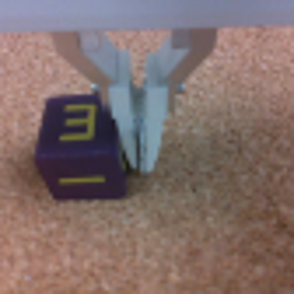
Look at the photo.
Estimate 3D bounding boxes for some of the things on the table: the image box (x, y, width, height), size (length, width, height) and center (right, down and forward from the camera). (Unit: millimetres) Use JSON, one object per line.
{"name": "purple cube", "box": [35, 94, 91, 106], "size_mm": [39, 37, 31], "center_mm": [-30, 1, 175]}

